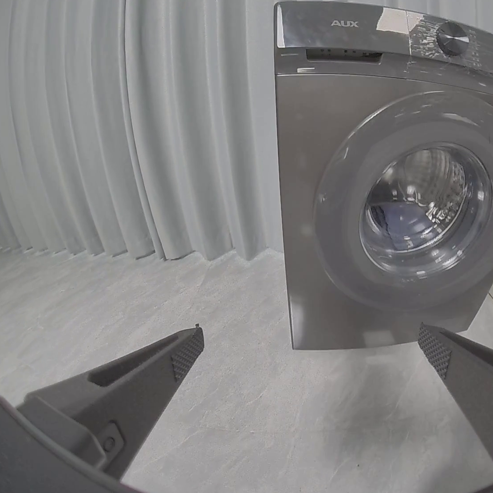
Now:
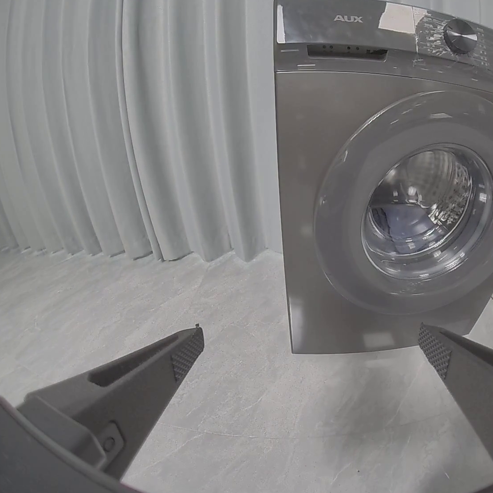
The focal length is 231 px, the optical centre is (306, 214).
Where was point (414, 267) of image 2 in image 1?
[411, 264]
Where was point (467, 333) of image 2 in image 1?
[465, 330]
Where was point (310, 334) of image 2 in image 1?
[310, 331]
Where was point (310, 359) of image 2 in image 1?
[310, 355]
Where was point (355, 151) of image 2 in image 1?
[353, 150]
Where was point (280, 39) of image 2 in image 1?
[280, 44]
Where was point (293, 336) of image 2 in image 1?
[294, 332]
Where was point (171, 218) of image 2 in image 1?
[173, 217]
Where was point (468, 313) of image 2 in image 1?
[466, 310]
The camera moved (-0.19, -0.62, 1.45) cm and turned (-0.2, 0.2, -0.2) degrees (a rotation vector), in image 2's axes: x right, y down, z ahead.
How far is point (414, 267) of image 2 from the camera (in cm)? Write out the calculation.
Same point in image 1: (411, 264)
Lens distortion: too large to triangulate
Depth by eye ≈ 51.0 cm
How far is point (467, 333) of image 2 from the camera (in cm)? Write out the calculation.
Same point in image 1: (465, 330)
Lens distortion: too large to triangulate
Depth by eye ≈ 62.5 cm
